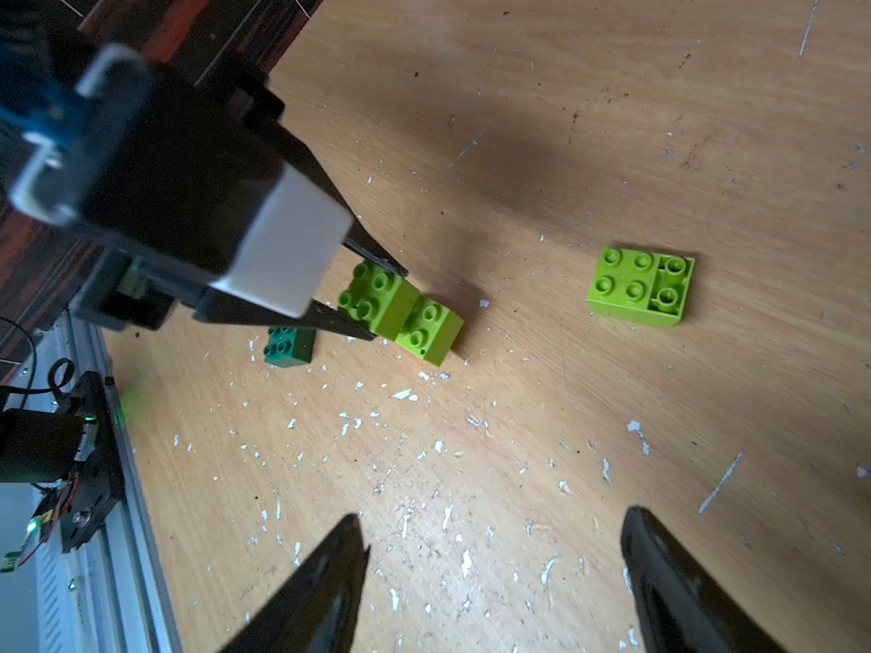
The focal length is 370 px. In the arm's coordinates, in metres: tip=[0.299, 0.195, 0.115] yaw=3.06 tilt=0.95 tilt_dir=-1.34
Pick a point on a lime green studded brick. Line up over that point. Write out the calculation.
Lime green studded brick: at (638, 291)
Going straight down, the gripper lands at: (574, 516)
Offset right in the picture ≈ 0.047 m
Offset up in the picture ≈ 0.100 m
Picture right, in the arm's axes = (cos(yaw), sin(yaw)) = (cos(3.06), sin(3.06)) = (-0.997, 0.082)
Picture up, in the arm's axes = (-sin(yaw), cos(yaw)) = (-0.082, -0.997)
Move = offset right × picture right + offset up × picture up = 0.047 × (-0.997, 0.082) + 0.100 × (-0.082, -0.997) = (-0.055, -0.096) m
Target = tip + move = (0.299, 0.195) + (-0.055, -0.096) = (0.244, 0.099) m
Length of the move = √((-0.055)² + (-0.096)²) = 0.111 m
Lined up before the move (within 0.02 m)? 0.111 ≥ 0.02, so no
